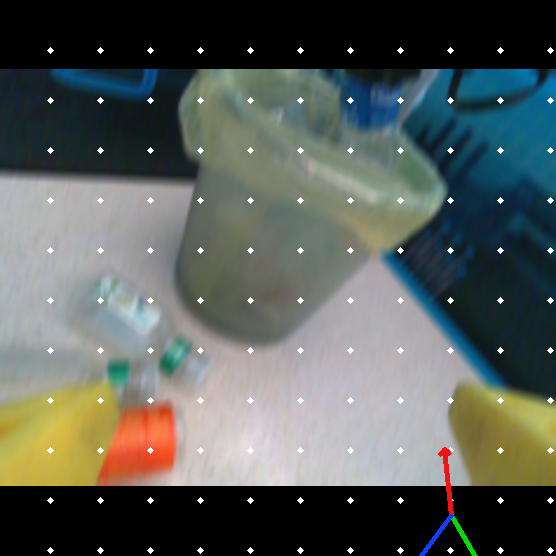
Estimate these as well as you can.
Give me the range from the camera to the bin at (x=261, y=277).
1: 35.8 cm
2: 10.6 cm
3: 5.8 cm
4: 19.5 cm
1: 35.8 cm
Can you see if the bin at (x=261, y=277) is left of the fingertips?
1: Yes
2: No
1: Yes
